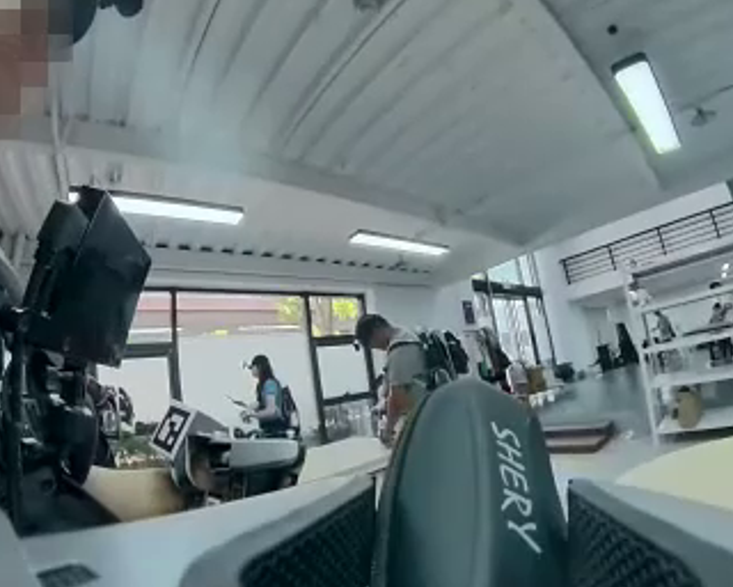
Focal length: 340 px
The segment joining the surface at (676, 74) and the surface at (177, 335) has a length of 7.5 meters.
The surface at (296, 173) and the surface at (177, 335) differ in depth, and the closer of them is the surface at (296, 173).
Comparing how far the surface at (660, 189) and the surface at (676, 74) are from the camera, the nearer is the surface at (676, 74).
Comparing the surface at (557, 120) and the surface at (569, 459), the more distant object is the surface at (569, 459).
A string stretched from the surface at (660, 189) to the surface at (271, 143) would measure 5.5 meters.
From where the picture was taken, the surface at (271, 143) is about 3.4 meters away.
